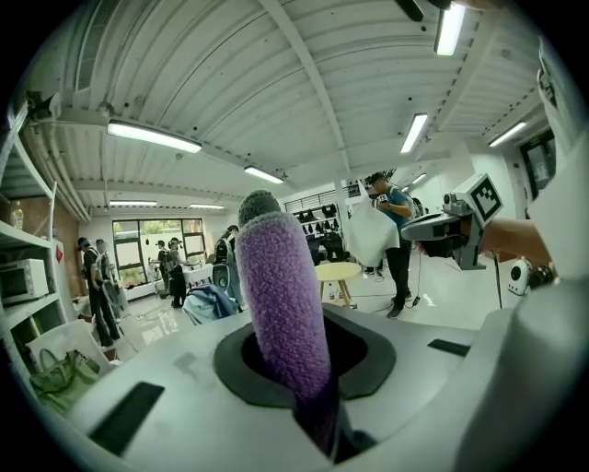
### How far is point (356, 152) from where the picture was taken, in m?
2.916 m

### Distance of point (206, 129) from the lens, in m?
1.522 m

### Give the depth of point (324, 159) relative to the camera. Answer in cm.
312.9 cm

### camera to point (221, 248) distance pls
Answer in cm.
207.7 cm

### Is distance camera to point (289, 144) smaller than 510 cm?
yes

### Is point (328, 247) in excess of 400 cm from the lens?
no

